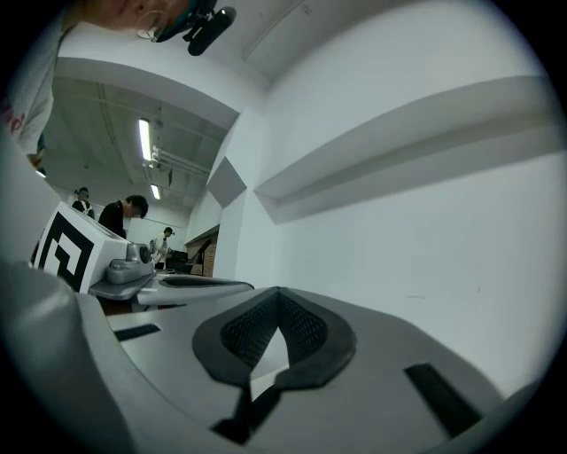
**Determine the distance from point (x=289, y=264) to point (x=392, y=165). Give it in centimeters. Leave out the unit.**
54.8

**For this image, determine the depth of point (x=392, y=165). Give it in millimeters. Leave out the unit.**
337

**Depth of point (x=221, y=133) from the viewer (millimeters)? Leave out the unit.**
2022

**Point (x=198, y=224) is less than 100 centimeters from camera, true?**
no

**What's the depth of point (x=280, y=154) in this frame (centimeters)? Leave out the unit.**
54.2

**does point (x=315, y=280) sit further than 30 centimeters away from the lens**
yes

